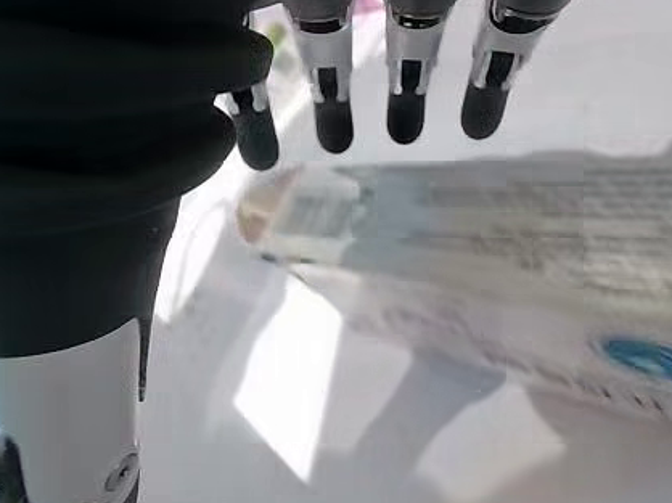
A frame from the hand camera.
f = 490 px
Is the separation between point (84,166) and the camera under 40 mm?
no
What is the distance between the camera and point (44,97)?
46 mm
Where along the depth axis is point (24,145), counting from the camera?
49 mm
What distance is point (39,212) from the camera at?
52 mm
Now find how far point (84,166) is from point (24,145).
5 mm
